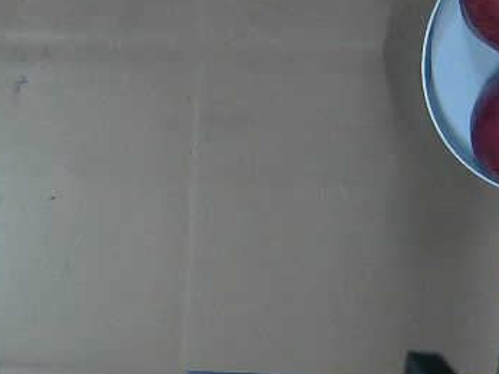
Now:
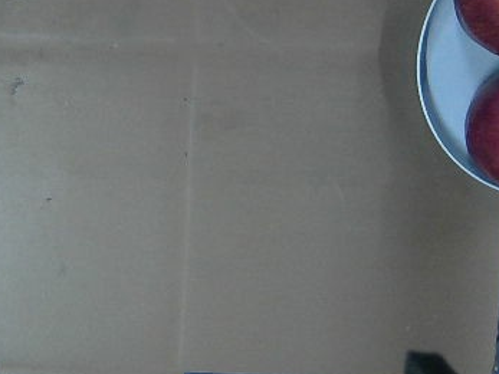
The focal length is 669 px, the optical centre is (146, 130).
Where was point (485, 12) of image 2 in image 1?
[490, 10]
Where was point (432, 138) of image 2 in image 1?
[436, 137]
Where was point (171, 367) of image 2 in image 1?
[175, 366]
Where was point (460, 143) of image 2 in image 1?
[466, 142]
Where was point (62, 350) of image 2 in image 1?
[66, 348]
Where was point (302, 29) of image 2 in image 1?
[307, 28]
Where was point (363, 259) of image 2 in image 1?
[367, 258]
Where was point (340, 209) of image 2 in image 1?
[344, 208]
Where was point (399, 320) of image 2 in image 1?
[403, 319]
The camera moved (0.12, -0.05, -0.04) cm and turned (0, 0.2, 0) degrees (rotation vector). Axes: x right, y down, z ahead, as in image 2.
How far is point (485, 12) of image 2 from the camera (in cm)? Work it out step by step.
Same point in image 1: (490, 10)
Lens distortion: small
With the camera's turn undone = (490, 10) rotated by (0, -0.2, 0) degrees = (487, 10)
Disparity in x = 487 - 485 = 2 px, too small to triangulate
Estimated depth ≈ 39.5 cm
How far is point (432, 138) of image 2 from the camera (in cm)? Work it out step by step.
Same point in image 1: (436, 137)
Lens distortion: small
With the camera's turn undone = (436, 137) rotated by (0, -0.2, 0) degrees = (433, 137)
Disparity in x = 433 - 432 = 1 px, too small to triangulate
Estimated depth ≈ 45.9 cm
